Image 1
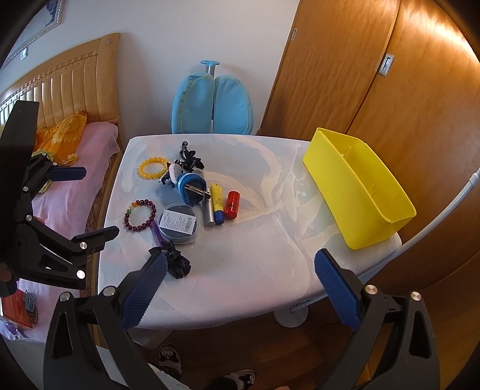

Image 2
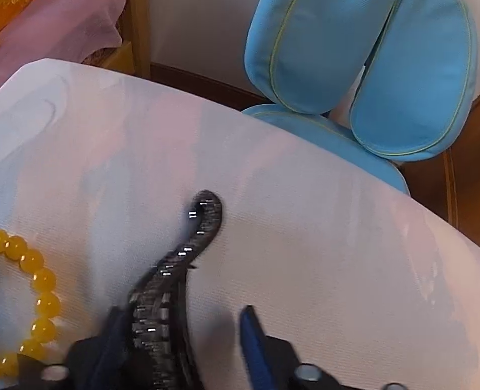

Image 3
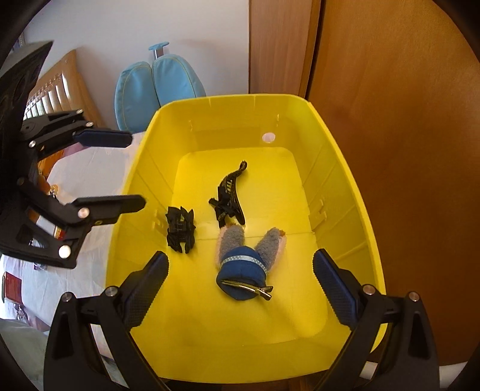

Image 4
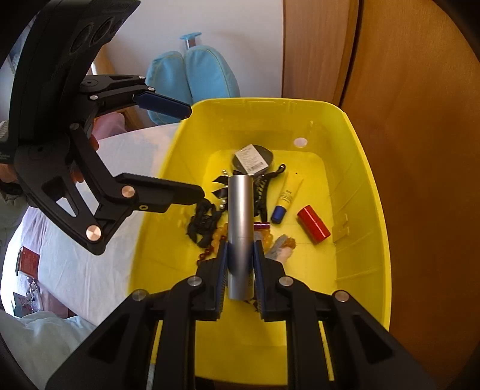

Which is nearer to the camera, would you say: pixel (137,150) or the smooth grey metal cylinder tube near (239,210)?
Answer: the smooth grey metal cylinder tube near (239,210)
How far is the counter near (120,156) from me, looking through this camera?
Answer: 39.0 centimeters
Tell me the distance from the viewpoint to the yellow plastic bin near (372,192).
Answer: 15.3 centimeters
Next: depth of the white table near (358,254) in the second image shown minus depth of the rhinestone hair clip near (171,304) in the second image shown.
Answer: 5.6 centimeters
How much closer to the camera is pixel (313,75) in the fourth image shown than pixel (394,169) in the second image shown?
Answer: 19.4 centimeters
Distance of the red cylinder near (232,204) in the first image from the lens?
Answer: 35.5 centimeters
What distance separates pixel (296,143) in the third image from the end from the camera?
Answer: 18.2 centimeters
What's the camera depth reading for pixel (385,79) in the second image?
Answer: 49.6 centimeters
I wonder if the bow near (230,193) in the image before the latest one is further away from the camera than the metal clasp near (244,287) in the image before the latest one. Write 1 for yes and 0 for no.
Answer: 1
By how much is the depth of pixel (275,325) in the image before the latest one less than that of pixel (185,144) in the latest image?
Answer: 4.5 centimeters
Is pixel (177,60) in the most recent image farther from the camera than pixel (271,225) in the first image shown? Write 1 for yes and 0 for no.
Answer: 1
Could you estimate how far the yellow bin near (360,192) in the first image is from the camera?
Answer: 33.1 centimeters
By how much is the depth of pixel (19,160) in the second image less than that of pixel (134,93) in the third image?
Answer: 45.7 centimeters
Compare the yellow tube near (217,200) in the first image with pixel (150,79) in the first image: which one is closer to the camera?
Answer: the yellow tube near (217,200) in the first image
